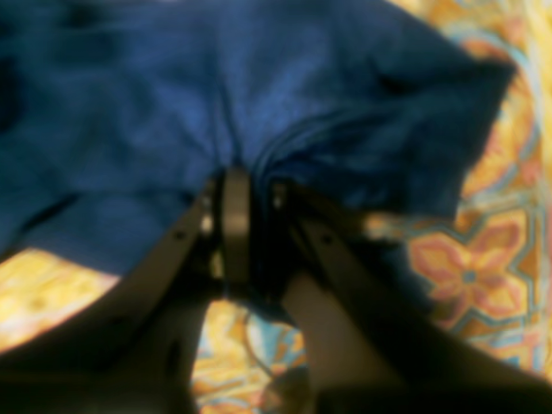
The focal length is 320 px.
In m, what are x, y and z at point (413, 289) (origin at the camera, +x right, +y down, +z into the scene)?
(0.083, 0.050, 0.199)

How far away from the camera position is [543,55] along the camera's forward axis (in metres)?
0.173

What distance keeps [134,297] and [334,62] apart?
5.29 inches

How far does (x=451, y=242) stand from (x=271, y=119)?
132mm

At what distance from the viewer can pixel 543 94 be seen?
0.583ft

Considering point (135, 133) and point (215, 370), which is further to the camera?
point (215, 370)

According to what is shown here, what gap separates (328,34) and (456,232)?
133 mm

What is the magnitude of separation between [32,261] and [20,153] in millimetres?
75

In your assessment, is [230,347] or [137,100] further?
[230,347]

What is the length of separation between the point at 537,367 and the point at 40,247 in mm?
314

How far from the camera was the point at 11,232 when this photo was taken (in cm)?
15.1

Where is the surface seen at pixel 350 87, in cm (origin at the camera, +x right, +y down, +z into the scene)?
(3.4, -5.6, 15.1)

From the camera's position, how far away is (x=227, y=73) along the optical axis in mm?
142

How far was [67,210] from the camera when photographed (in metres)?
0.155

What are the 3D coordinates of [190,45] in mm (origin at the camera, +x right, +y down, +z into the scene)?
(-39, -73, 140)

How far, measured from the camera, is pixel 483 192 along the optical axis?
7.42 inches

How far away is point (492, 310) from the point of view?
0.206 m

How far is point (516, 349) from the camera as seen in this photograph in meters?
0.214

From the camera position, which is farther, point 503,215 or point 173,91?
point 503,215

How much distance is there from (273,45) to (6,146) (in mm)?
138

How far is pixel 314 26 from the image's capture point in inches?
5.65
